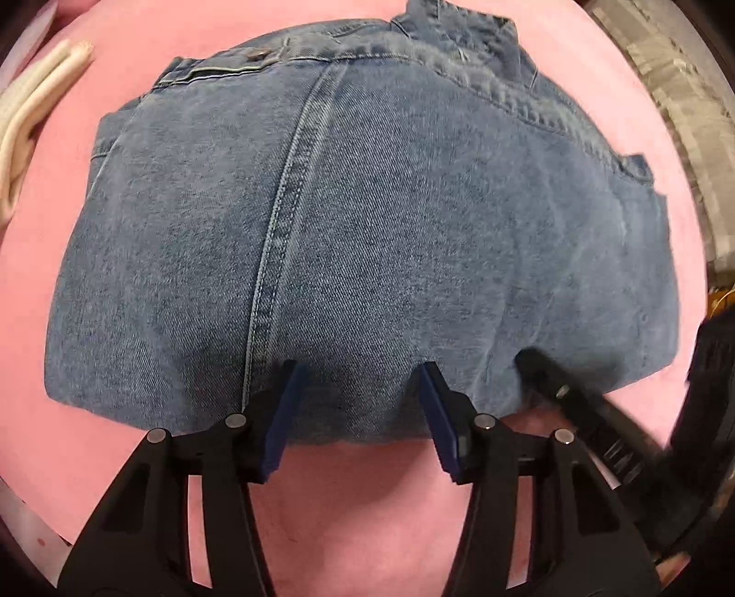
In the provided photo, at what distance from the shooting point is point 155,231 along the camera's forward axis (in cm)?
9.7

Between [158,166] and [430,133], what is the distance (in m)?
0.134

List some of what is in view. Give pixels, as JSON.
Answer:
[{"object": "folded cream cloth", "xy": [32, 119]}]

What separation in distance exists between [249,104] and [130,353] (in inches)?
5.14

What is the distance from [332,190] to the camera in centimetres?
11.1

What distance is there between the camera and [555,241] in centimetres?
14.4

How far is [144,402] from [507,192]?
0.214 m

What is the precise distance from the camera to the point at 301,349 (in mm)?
110

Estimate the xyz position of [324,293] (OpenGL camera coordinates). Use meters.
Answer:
(-0.016, 0.000, -0.111)

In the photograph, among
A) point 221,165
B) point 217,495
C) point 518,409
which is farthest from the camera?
point 518,409

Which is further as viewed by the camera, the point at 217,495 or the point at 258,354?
the point at 258,354

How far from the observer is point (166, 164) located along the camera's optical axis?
0.099 metres

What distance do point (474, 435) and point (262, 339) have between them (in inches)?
3.35

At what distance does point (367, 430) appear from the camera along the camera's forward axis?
0.120 metres

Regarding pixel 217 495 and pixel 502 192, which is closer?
pixel 217 495

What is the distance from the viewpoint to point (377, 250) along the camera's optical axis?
116 millimetres

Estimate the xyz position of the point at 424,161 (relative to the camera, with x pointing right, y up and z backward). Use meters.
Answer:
(0.028, 0.062, -0.119)

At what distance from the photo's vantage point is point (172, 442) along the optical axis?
63 millimetres
